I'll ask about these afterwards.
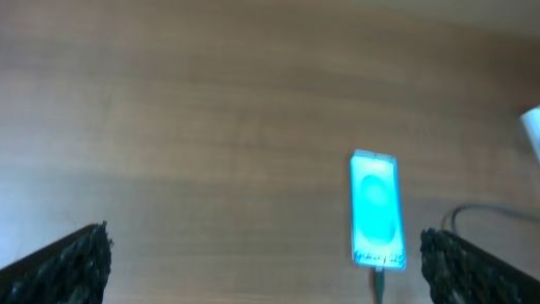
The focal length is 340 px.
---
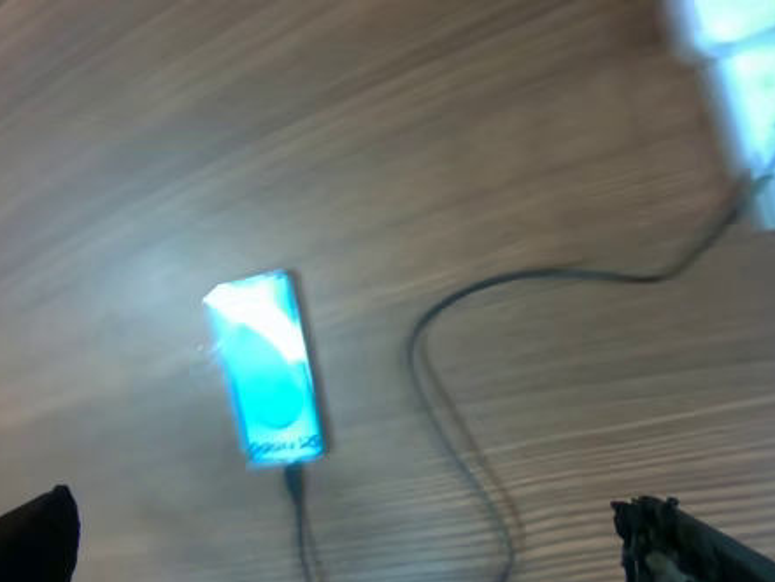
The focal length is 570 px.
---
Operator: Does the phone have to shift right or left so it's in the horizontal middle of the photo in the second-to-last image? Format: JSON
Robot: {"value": "left"}
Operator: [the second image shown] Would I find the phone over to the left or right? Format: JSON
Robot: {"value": "left"}
